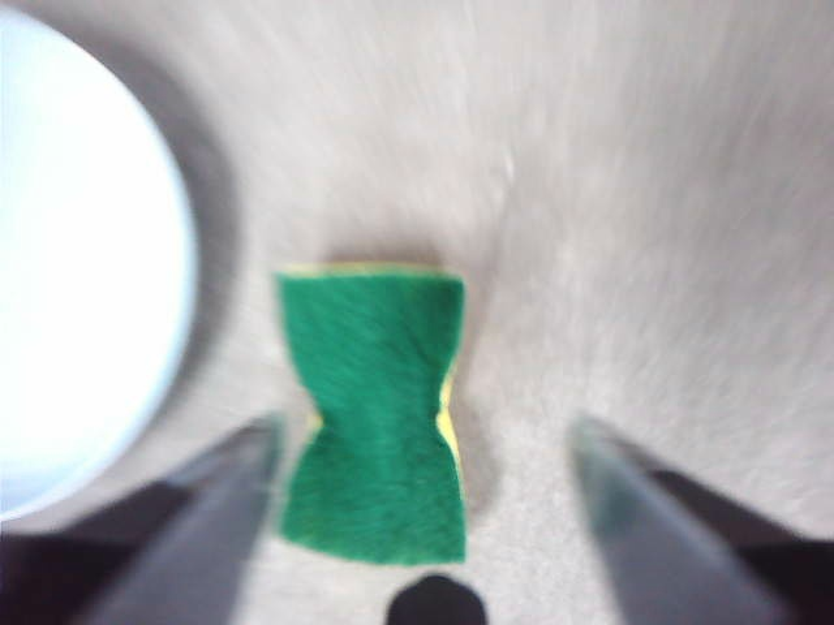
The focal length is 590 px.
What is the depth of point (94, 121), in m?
0.236
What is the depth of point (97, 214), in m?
0.241
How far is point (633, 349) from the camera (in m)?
0.222
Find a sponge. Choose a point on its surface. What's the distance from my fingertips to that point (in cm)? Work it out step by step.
Where the fingertips would meet: pixel (426, 424), depth ≈ 13.4 cm
Sponge: pixel (372, 328), depth ≈ 19.6 cm
Forward = object depth - fingertip depth = 19.6 - 13.4 = 6.2 cm
Right of the fingertips ≈ -1.8 cm
Down from the fingertips ≈ -2.0 cm
Distance = √(forward² + right² + down²) = √(6.2² + (-1.8)² + (-2.0)²) = 6.8 cm
